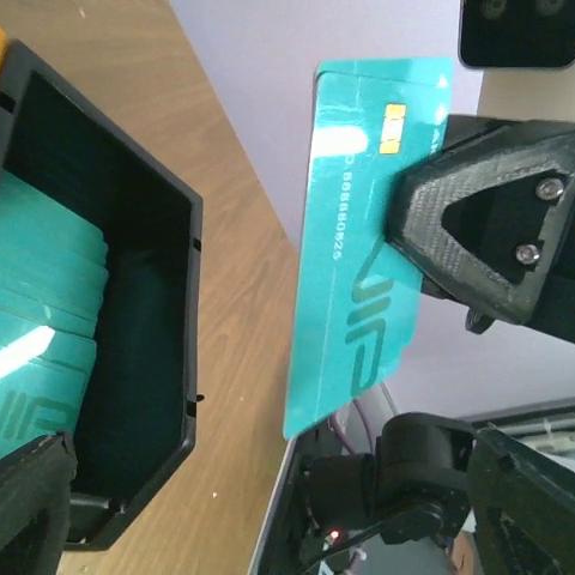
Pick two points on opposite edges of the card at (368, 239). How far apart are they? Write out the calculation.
Real size ≈ 8.6 cm
Edge pixels: (354, 397), (386, 60)
Apparent size = √((386 − 354)² + (397 − 60)²) = 339 px
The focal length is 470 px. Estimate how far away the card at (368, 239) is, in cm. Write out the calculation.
Depth = focal length × real size ÷ apparent size = 470 × 8.6 ÷ 339 = 11.9 cm
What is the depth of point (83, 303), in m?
0.250
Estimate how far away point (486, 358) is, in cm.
66.5
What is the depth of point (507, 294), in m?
0.148
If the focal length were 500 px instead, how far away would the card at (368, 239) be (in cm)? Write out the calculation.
Depth = focal length × real size ÷ apparent size = 500 × 8.6 ÷ 339 = 12.7 cm
